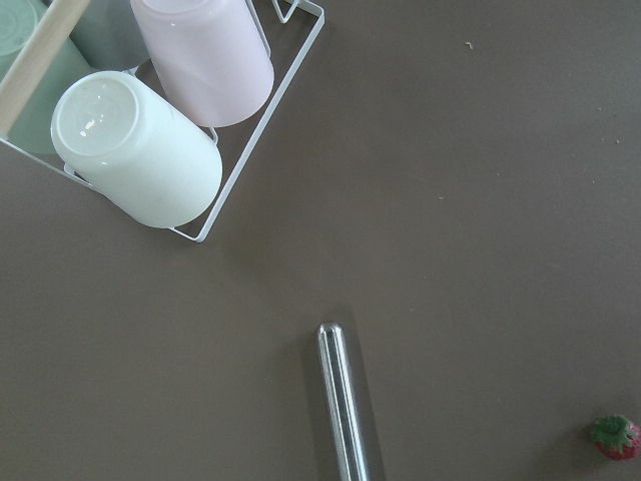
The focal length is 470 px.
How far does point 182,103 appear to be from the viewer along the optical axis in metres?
0.292

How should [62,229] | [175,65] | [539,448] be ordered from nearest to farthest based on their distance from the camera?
[175,65]
[539,448]
[62,229]

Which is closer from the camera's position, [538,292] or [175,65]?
[175,65]

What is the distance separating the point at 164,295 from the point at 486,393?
270 mm

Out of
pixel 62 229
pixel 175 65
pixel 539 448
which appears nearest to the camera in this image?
pixel 175 65

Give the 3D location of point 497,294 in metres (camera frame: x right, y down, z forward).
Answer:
(0.142, 0.041, 0.376)

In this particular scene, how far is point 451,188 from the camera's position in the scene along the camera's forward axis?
15.30 inches

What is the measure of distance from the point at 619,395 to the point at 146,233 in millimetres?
402

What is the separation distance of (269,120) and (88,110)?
0.185 meters

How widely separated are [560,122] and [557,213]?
79 millimetres

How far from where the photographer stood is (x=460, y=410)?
365mm

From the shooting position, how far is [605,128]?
1.282ft

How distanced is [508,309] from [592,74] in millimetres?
215

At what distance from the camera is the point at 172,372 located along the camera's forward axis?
0.376 meters

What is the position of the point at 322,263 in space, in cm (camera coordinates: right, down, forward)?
(0.1, 1.6, 38.4)

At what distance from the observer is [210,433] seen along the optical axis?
369mm

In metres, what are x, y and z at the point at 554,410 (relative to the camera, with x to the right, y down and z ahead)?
(0.182, 0.131, 0.363)

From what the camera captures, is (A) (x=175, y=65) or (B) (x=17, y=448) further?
(B) (x=17, y=448)

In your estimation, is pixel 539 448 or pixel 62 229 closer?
pixel 539 448

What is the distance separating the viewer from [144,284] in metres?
0.386

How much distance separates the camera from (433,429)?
36.4cm

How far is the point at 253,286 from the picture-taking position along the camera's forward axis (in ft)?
1.258

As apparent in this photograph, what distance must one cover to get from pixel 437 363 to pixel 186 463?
21.3 centimetres
